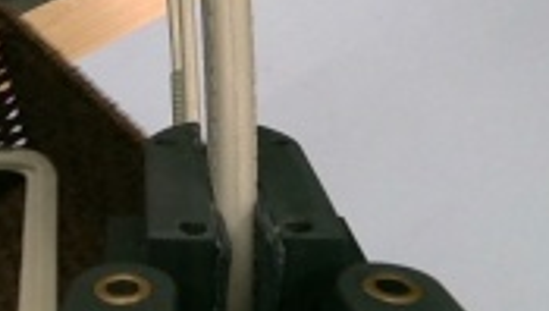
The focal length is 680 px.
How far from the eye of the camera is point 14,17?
314mm

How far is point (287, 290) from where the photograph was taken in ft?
0.272

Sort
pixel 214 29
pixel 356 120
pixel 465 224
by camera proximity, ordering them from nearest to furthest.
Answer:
pixel 214 29 → pixel 465 224 → pixel 356 120

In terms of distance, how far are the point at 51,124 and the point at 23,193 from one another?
0.063 meters

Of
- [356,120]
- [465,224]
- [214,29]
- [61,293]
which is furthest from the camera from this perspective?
[356,120]

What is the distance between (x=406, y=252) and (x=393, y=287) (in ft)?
1.078

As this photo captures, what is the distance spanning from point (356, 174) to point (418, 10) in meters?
0.175

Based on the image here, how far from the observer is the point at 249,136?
3.51 inches

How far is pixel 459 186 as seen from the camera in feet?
1.432

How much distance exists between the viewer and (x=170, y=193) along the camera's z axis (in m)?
0.090

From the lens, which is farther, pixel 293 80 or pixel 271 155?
pixel 293 80

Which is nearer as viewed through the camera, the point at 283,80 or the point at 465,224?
the point at 465,224

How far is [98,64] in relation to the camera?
47.6 centimetres

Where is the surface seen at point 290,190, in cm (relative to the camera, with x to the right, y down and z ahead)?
(0.2, 0.5, 9.3)

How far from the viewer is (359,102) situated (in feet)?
1.559

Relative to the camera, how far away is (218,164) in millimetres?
89

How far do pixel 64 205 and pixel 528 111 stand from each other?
1.011 ft

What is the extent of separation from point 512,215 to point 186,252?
37.6cm

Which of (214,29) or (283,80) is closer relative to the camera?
(214,29)

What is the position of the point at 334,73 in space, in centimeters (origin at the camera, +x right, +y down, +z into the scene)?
(3.9, -5.7, 49.1)

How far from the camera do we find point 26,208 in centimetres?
36.7

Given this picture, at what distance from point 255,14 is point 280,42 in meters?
0.037

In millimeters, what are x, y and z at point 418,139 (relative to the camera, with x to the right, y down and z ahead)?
(89, -10, 458)
